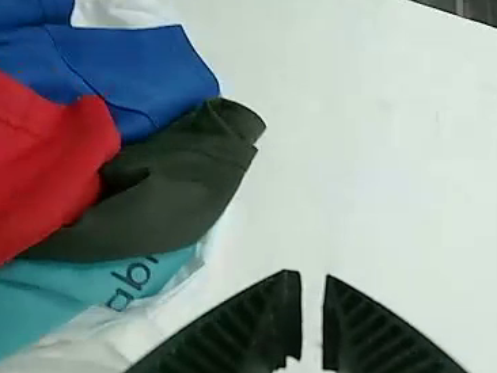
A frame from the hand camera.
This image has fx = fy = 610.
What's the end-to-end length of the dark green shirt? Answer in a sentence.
The estimated length of the dark green shirt is 11.1 centimeters.
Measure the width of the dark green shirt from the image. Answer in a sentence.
Side to side, the width of the dark green shirt is about 5.6 centimeters.
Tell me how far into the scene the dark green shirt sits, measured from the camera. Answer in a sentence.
The camera sees the dark green shirt at a depth of 28.0 centimeters.
